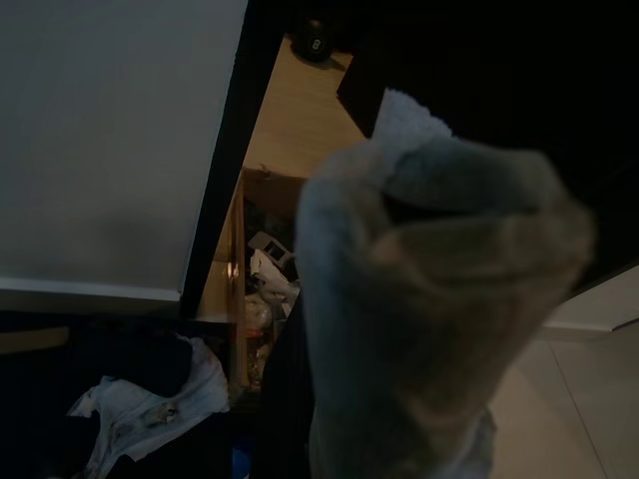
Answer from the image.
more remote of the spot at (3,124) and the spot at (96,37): the spot at (3,124)
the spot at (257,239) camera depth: 799 mm
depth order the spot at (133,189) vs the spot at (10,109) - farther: the spot at (133,189)
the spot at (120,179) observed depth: 444 mm
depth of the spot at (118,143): 402 mm
